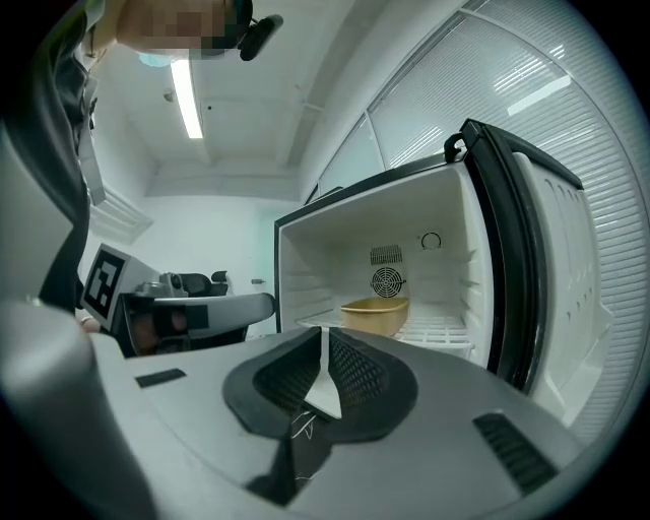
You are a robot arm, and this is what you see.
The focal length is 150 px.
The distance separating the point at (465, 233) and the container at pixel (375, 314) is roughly 0.18m.
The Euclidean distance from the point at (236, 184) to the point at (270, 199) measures 0.68m.
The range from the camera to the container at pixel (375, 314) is 0.24m.
